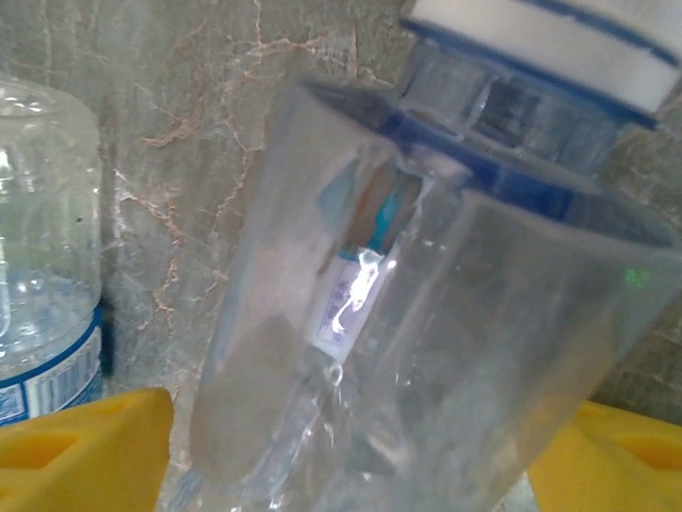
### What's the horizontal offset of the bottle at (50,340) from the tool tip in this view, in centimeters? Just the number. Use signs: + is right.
-8.9

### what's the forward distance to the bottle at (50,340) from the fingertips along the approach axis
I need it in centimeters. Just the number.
3.1

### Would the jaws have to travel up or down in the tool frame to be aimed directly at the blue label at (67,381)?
down

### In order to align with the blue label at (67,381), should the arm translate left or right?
left

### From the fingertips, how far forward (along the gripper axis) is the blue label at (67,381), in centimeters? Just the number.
3.3

